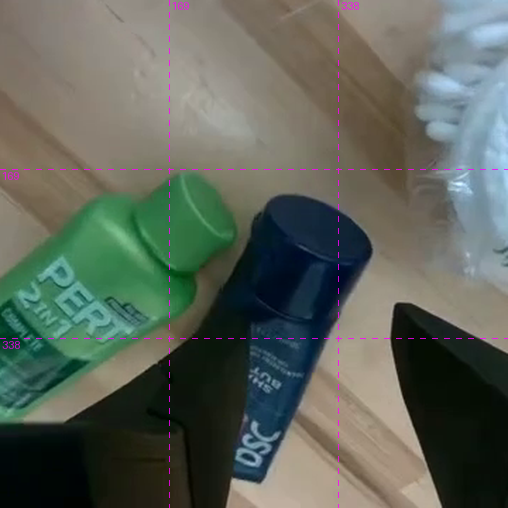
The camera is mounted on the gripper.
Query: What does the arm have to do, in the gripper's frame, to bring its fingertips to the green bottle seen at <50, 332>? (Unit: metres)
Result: left by 0.070 metres, down by 0.004 metres, forward by 0.005 metres
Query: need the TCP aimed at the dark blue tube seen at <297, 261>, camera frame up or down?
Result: up
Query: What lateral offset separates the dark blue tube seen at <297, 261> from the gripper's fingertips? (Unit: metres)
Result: left by 0.008 metres
